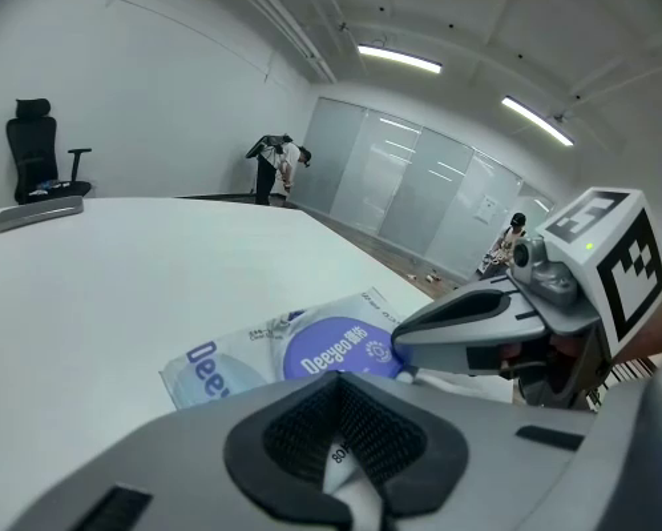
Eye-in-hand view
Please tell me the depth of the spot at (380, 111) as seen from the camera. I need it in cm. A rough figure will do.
~335 centimetres
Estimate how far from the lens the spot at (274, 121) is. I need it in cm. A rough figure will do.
~318 centimetres
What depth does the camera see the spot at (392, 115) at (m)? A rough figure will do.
~3.31 metres
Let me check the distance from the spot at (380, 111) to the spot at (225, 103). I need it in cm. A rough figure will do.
~278 centimetres
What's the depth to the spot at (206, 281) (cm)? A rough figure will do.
~19 centimetres
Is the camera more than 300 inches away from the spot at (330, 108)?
no
